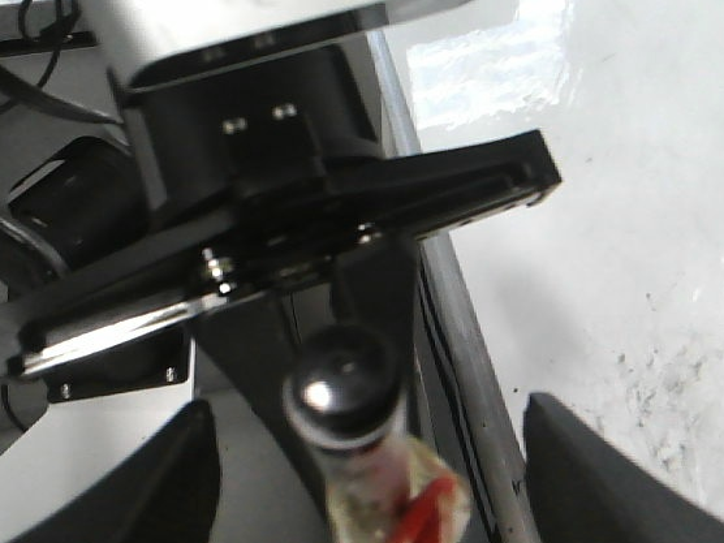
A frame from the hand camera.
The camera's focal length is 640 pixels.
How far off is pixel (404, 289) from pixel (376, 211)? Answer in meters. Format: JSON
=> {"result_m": 0.022}
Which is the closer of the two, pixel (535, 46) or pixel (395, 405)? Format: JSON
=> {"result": "pixel (395, 405)"}
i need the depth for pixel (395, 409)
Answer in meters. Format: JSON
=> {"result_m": 0.085}
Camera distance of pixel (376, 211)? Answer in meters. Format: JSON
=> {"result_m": 0.163}
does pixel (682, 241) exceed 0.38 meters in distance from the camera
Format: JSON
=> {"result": false}
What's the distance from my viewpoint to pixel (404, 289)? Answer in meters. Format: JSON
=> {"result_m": 0.158}
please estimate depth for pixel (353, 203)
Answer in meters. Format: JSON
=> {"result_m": 0.158}
